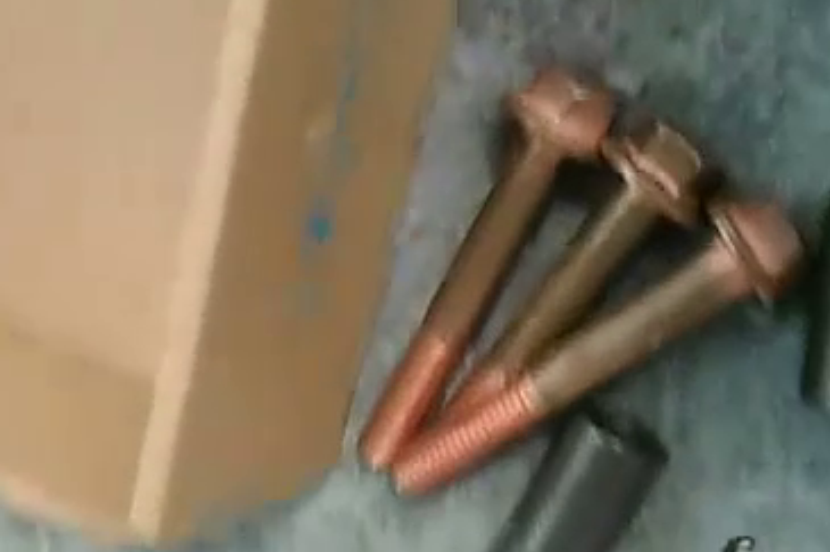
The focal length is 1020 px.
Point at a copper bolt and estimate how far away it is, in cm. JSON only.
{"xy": [562, 114], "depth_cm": 15.6}
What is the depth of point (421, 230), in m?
0.182
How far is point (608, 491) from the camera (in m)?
0.163
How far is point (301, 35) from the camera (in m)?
0.140
